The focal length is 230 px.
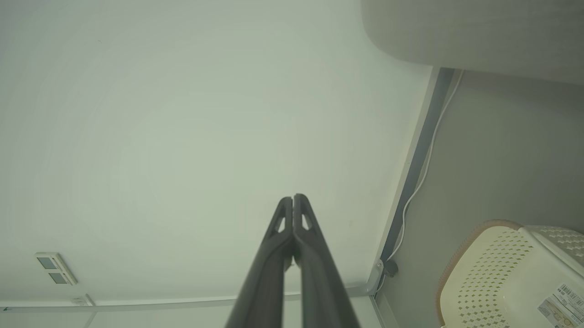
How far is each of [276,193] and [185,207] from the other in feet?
0.99

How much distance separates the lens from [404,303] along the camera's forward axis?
85.4 centimetres

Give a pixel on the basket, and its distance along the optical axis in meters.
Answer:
(492, 274), 0.429 meters

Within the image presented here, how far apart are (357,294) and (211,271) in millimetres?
667

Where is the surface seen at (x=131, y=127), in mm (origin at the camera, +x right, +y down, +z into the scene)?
(-435, -152, 609)

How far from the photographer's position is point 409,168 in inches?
29.79

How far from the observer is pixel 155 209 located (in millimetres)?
734

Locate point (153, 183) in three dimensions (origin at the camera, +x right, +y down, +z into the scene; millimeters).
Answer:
(-421, 3, 691)

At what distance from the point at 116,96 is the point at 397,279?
1.14 m

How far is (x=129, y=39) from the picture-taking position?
0.52 metres

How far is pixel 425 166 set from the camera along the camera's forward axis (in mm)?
739

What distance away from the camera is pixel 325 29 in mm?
553

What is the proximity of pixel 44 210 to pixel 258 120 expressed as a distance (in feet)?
2.50

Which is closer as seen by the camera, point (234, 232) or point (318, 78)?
point (318, 78)

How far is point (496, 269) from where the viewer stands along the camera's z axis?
1.380 ft

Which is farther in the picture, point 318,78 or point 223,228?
point 223,228

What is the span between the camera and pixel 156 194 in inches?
27.94

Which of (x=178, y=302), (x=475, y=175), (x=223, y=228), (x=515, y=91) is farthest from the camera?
(x=178, y=302)
